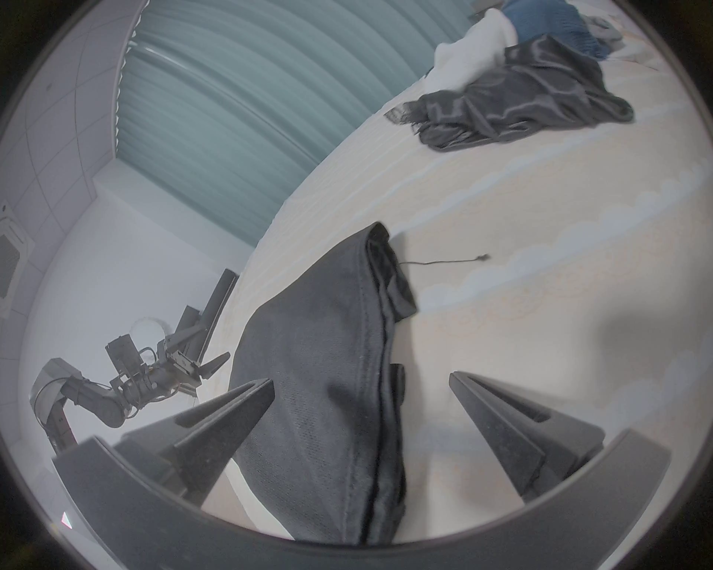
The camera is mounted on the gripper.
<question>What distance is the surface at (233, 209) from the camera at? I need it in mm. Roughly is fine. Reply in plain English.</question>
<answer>The surface at (233, 209) appears at a camera distance of 1919 millimeters.</answer>
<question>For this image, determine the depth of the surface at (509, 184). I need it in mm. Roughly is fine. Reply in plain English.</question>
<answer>The surface at (509, 184) is at a depth of 101 millimeters.</answer>
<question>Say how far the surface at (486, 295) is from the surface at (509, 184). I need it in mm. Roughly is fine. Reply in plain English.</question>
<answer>Taking depth into account, the surface at (486, 295) and the surface at (509, 184) are 85 millimeters apart.</answer>
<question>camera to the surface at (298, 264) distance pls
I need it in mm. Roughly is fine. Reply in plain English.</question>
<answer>The depth of the surface at (298, 264) is 328 millimeters.</answer>
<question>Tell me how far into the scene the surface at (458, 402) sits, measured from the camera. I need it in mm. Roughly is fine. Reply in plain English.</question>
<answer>From the viewpoint of this photo, the surface at (458, 402) is 73 millimeters away.</answer>
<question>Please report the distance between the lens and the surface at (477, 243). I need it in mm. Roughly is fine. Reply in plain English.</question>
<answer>The surface at (477, 243) lies at roughly 104 millimeters from the camera.</answer>
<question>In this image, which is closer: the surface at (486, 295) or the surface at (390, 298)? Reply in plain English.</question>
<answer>When the surface at (486, 295) and the surface at (390, 298) are compared by distance to the camera, the closer is the surface at (486, 295).</answer>
